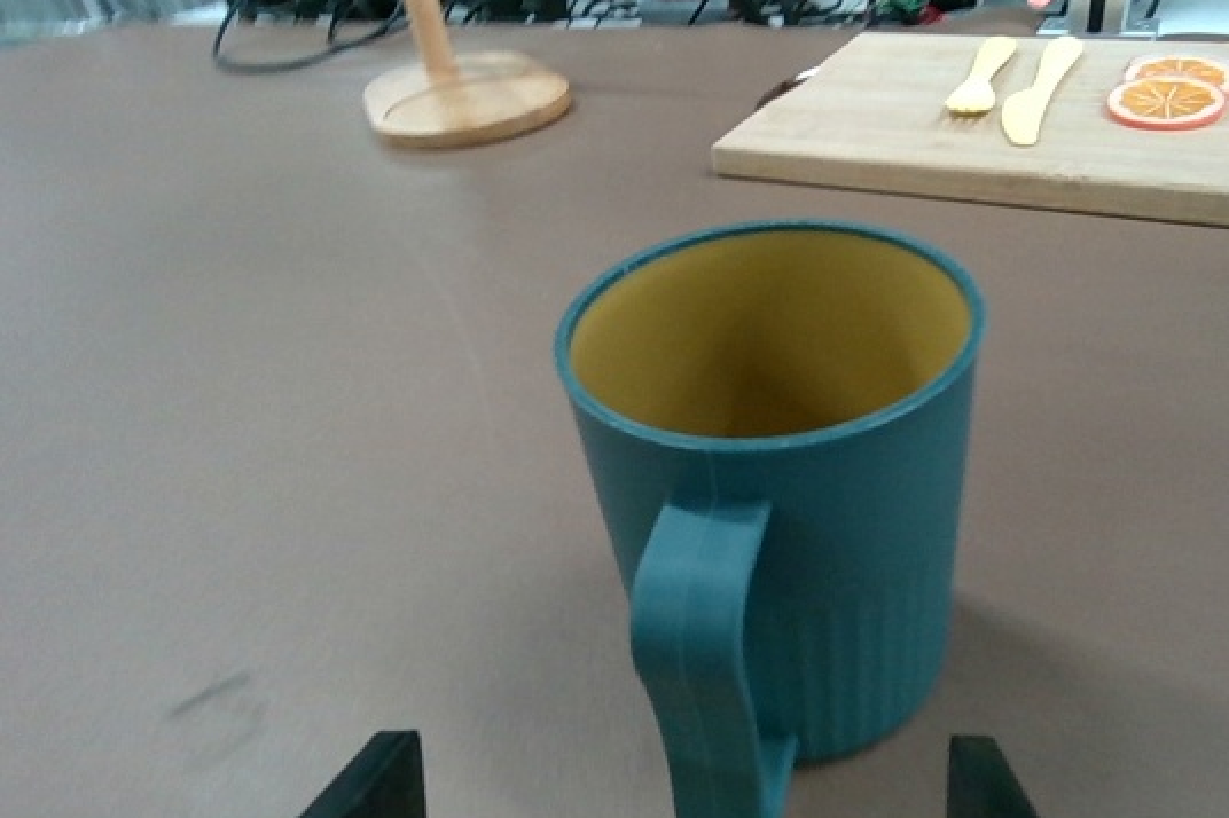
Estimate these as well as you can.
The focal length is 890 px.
The cup near column 766, row 376 is roughly 7.0 cm across.
The physical length of the cup near column 766, row 376 comes to roughly 12.0 cm.
